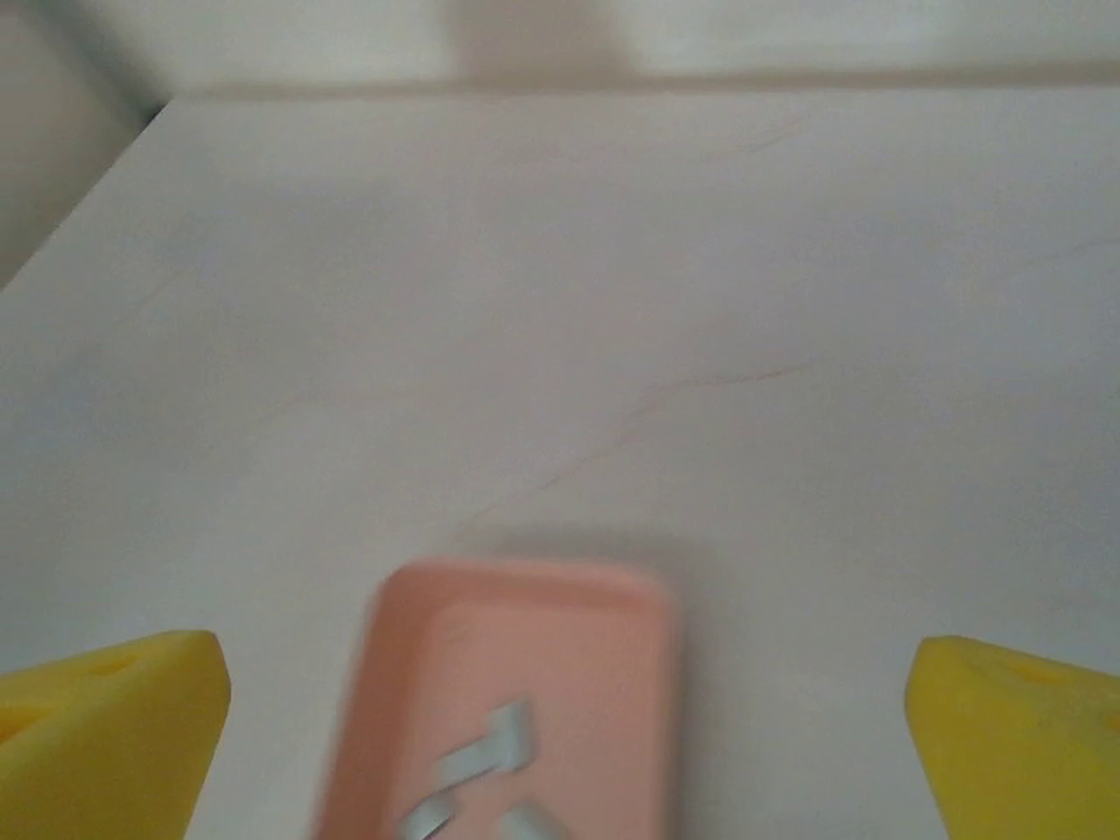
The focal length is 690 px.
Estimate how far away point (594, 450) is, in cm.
35.6
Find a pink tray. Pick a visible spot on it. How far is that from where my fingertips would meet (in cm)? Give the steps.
Where the fingertips would meet: pixel (566, 665), depth ~ 9.4 cm
Pink tray: pixel (468, 637), depth ~ 32.3 cm
Ahead = object depth - fingertip depth = 32.3 - 9.4 = 22.9 cm
Right of the fingertips ~ -4.3 cm
Down from the fingertips ~ 6.9 cm
Straight-line distance = sqrt(ahead**2 + right**2 + down**2) = sqrt(22.9**2 + (-4.3)**2 + 6.9**2) = 24.3 cm
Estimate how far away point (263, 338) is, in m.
0.479
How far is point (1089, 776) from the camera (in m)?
0.064
